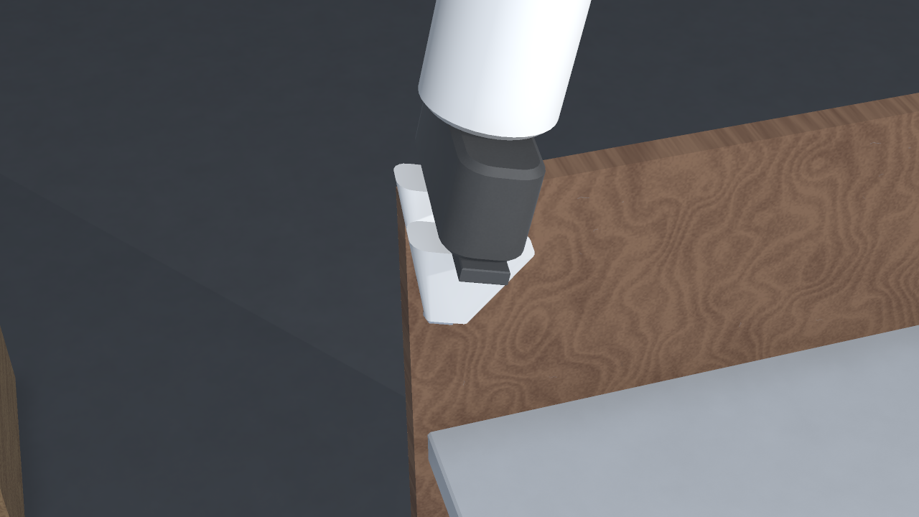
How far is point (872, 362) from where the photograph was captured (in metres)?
1.029

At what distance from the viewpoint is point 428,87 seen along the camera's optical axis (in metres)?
0.505

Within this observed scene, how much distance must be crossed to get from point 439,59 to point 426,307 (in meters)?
0.104

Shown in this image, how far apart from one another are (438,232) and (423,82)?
0.055 m

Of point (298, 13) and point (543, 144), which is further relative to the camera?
point (298, 13)

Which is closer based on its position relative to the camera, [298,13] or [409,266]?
[409,266]

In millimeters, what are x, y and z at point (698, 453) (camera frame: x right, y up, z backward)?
(165, -134, -961)

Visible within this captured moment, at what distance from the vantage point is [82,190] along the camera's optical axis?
250.0cm

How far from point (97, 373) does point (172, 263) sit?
0.894ft

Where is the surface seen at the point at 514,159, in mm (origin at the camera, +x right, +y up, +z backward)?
(19, 35, -494)

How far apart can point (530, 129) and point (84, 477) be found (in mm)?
1612

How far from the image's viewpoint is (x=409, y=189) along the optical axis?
21.76 inches

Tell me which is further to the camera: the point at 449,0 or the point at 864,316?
the point at 864,316

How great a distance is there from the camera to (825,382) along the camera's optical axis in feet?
3.325

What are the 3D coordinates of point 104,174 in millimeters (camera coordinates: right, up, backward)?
(-645, 153, -2538)

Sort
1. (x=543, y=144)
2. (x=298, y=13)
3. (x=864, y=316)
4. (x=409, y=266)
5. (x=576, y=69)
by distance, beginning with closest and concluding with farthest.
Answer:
(x=409, y=266) → (x=864, y=316) → (x=543, y=144) → (x=576, y=69) → (x=298, y=13)

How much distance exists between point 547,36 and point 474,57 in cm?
2.6

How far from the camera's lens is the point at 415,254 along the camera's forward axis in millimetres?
523

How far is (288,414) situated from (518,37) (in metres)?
1.640

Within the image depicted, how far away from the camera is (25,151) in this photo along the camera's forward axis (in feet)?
8.513

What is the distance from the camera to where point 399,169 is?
1.852 feet

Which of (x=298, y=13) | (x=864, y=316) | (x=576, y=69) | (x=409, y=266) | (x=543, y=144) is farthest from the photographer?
(x=298, y=13)

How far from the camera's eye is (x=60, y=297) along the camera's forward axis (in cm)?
227.5
